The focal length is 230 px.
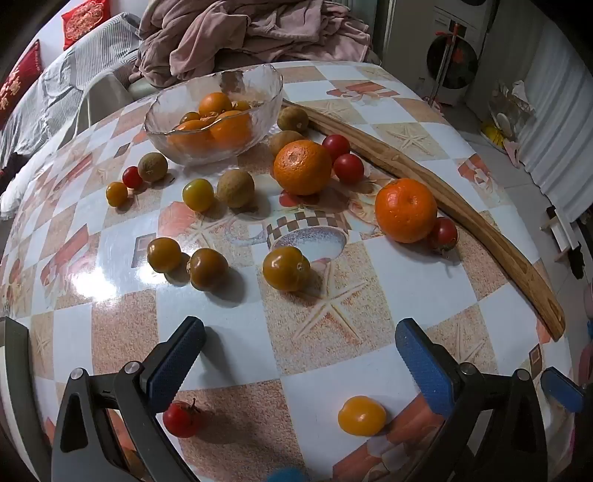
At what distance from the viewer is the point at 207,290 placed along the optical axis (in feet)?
0.37

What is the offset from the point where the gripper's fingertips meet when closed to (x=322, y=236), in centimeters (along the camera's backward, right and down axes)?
(-0.8, 1.4, -4.5)

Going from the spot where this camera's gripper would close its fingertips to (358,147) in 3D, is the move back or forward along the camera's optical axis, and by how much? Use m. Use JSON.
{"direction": "forward", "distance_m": 0.033}

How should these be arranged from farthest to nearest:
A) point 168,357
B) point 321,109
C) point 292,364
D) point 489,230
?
point 321,109 → point 489,230 → point 292,364 → point 168,357

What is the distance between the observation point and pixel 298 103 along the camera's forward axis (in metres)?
0.22

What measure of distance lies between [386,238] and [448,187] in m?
0.08

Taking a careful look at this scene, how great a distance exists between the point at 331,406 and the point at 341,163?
0.15 m

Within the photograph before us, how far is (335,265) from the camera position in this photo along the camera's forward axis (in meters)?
0.13

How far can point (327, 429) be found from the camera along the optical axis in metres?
0.09

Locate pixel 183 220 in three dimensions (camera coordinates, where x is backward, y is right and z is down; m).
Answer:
(-0.144, -0.080, -0.023)

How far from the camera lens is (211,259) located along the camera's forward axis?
0.11 meters

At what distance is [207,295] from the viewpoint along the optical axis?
121mm

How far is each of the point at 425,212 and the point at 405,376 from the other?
8.9 centimetres

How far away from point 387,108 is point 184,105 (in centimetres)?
22.7

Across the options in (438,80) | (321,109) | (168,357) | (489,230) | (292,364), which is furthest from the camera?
(438,80)

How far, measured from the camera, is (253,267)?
0.13 meters

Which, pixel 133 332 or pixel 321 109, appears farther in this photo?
pixel 321 109

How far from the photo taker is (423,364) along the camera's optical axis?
0.07m

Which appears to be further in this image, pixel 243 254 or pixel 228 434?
pixel 243 254

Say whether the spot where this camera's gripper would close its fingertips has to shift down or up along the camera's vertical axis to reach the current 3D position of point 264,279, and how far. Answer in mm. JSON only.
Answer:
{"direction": "up", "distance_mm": 20}

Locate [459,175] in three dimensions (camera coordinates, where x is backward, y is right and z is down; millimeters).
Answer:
(-166, 150, -73)

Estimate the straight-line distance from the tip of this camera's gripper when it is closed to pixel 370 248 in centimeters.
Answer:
5.8

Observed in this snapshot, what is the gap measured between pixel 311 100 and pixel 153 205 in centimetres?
20.3

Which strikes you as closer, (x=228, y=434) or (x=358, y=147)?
(x=228, y=434)

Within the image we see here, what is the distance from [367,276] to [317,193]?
66mm

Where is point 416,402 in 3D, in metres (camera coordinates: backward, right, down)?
(-0.091, 0.063, 0.080)

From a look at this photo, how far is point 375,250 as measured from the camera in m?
0.13
